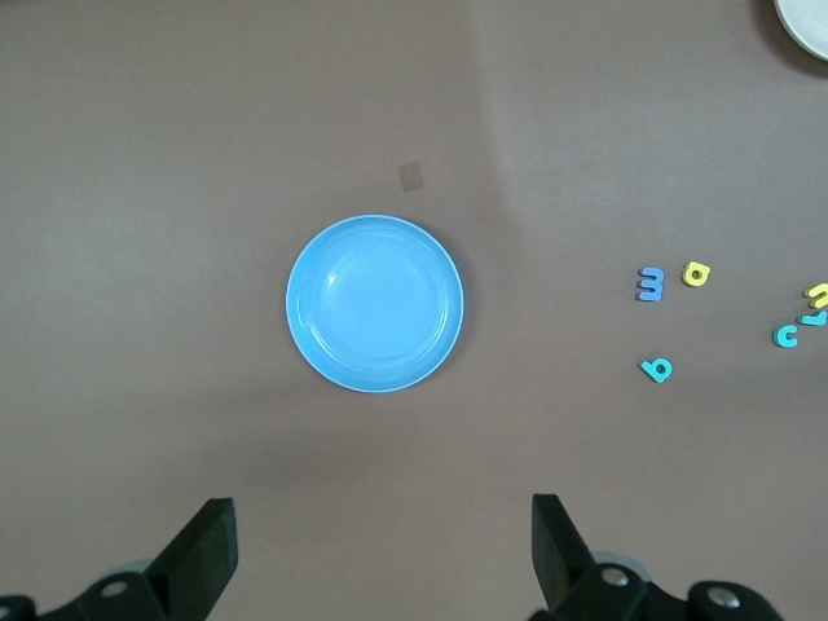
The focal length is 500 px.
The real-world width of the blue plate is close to 0.199 m.
